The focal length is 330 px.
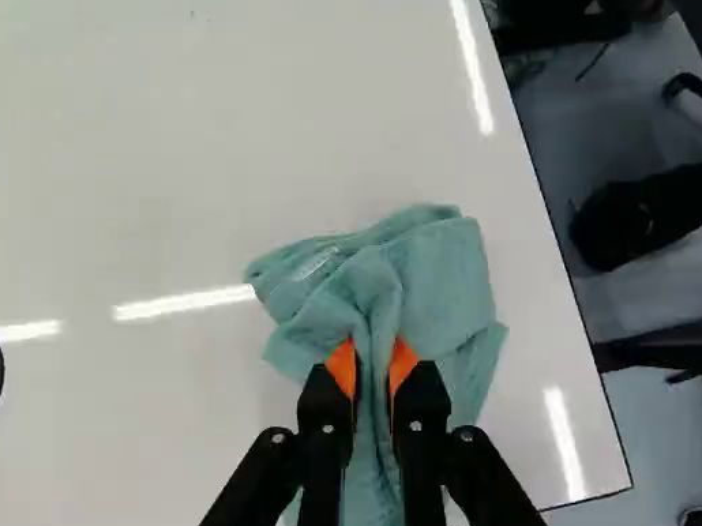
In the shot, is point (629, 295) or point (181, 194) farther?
point (629, 295)

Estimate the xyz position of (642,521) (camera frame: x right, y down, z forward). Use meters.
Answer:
(0.874, 0.771, 0.827)

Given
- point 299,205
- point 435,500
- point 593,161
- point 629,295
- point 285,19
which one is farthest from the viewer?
point 593,161

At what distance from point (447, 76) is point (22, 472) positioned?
0.48 m

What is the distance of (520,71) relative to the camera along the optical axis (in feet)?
3.94

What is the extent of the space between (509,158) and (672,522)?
132.0 cm

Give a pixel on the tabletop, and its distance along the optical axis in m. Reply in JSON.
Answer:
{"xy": [127, 135], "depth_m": 0.309}

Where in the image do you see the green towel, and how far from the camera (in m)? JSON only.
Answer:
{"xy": [432, 277], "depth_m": 0.195}

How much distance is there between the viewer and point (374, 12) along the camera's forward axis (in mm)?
322

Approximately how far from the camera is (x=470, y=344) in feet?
0.65

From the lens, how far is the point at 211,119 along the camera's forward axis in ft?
1.01

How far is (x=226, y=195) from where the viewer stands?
0.947ft

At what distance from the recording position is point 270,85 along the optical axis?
31.1 centimetres

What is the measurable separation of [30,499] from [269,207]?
0.30 metres

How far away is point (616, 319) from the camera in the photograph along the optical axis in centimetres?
98.3

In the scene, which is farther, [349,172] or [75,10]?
[75,10]

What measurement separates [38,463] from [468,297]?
13.74 inches

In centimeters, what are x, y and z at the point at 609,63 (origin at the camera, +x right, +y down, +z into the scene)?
(95.0, -73.1, 119.8)

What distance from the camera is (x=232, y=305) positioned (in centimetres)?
26.5
